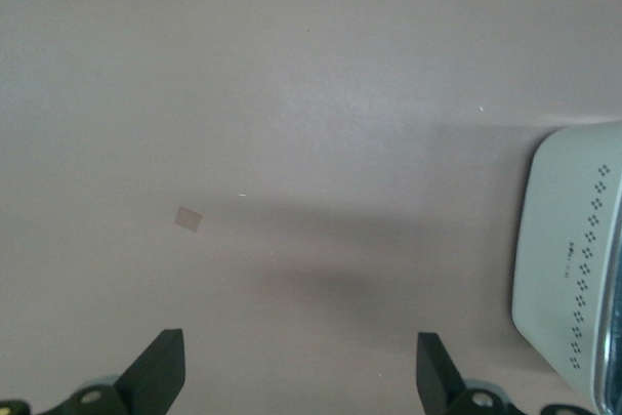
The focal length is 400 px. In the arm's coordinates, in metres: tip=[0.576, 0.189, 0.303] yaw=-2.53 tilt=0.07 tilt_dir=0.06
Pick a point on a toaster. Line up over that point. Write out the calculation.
Toaster: at (584, 299)
Where the gripper would land: (335, 228)
Gap right in the picture ~ 0.205 m
Gap up in the picture ~ -0.035 m
Picture right, in the arm's axes = (cos(yaw), sin(yaw)) = (cos(-2.53), sin(-2.53)) = (-0.819, -0.574)
Picture up, in the arm's axes = (-sin(yaw), cos(yaw)) = (0.574, -0.819)
Move = gap right * picture right + gap up * picture up = 0.205 * (-0.819, -0.574) + (-0.035) * (0.574, -0.819) = (-0.188, -0.089) m
Goal = tip + move = (0.576, 0.189) + (-0.188, -0.089) = (0.388, 0.100) m
Distance to move = sqrt((-0.188)**2 + (-0.089)**2) = 0.208 m
Lined up before moving (within 0.02 m)? 0.208 >= 0.02, so no
